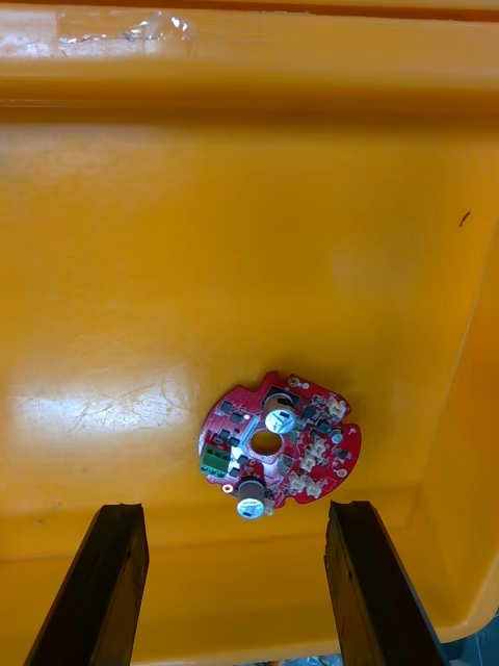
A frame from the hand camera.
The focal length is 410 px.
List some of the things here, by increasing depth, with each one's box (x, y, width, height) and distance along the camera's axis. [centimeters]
1. yellow plastic bin: [0, 5, 499, 661], 17.7 cm
2. red circuit board: [199, 372, 162, 142], 22.4 cm

